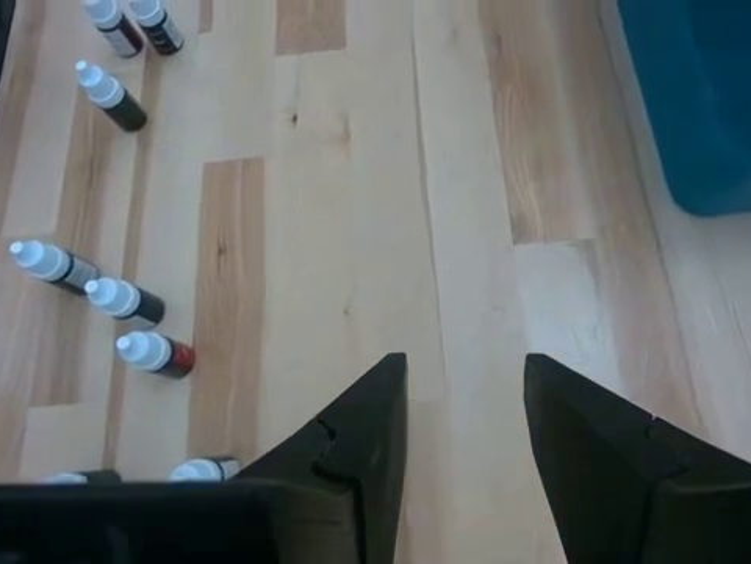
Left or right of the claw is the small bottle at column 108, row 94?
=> Left.
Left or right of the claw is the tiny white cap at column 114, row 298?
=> Left.
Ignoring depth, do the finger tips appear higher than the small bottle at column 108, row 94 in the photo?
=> No.
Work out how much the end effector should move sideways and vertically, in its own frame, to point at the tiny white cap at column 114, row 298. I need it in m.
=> Left: 0.154 m and down: 0.035 m.
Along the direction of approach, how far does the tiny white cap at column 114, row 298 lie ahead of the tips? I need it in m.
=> 0.126 m.
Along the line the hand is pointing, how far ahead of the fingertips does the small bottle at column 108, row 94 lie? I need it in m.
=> 0.211 m.
